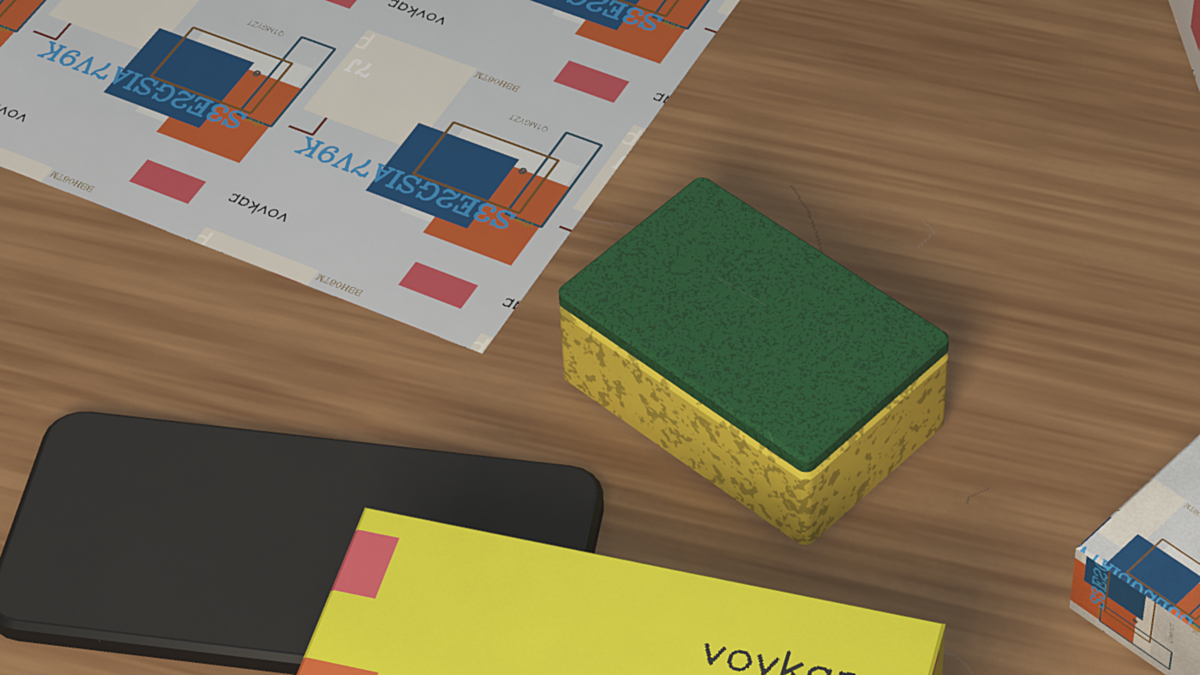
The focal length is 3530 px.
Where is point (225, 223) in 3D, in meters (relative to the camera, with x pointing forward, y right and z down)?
(0.981, -0.104, -0.032)

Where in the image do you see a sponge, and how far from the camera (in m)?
(753, 358), 0.894 m

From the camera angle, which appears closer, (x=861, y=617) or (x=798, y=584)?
(x=861, y=617)

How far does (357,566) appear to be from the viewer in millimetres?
807

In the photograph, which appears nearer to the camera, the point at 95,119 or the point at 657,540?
the point at 657,540

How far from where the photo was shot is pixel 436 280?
0.964 m

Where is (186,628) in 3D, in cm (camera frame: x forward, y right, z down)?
(87.9, -10.3, 7.2)

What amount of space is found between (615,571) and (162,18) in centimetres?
30.5

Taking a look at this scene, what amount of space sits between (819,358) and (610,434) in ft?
0.214

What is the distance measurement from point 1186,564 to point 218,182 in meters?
0.300

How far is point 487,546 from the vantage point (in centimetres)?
81.0

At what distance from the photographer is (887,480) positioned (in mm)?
913

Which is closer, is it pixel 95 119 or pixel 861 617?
pixel 861 617

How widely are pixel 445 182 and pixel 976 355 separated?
0.159 meters

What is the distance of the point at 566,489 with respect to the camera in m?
0.904

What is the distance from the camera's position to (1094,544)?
86.4cm

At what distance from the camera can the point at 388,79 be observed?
1016 mm

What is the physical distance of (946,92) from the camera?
39.58 inches
